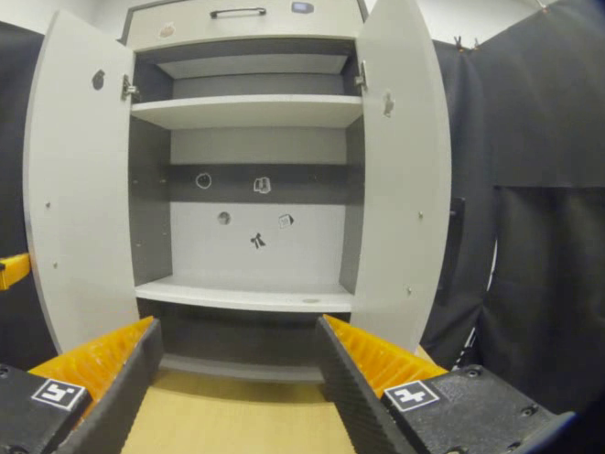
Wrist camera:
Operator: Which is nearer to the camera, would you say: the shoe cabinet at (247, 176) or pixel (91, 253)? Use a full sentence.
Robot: Checking the shoe cabinet at (247, 176) against pixel (91, 253), the one with less depth is pixel (91, 253).
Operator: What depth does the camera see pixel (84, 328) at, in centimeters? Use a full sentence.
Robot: Pixel (84, 328) appears at a camera distance of 36.5 centimeters.
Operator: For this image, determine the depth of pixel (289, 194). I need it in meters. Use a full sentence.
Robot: The camera is separated from pixel (289, 194) by 0.858 meters.
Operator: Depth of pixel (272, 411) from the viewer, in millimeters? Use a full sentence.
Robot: The range from the camera to pixel (272, 411) is 638 millimeters.
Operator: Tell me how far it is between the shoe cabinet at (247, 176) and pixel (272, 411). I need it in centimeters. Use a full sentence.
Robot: From the shoe cabinet at (247, 176) to pixel (272, 411) it is 75.9 centimeters.
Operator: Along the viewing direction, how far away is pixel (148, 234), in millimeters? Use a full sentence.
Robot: The range from the camera to pixel (148, 234) is 659 millimeters.
